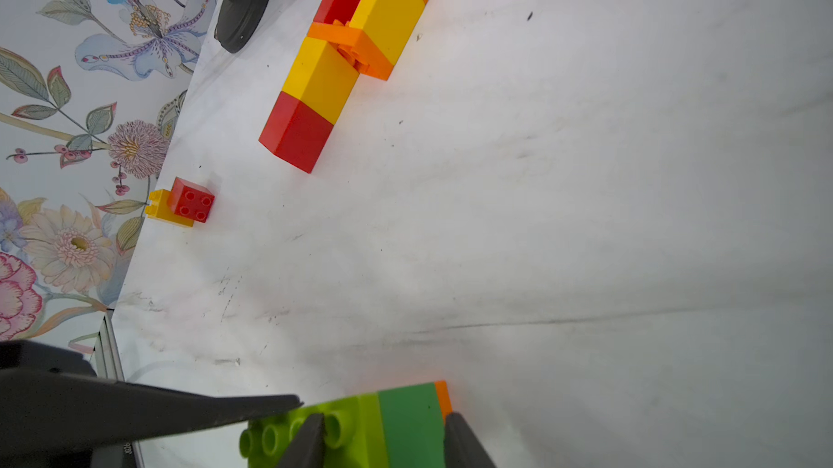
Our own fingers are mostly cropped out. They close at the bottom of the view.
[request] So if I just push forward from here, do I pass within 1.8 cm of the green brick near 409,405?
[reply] Yes
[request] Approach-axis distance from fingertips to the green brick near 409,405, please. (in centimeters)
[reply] 1
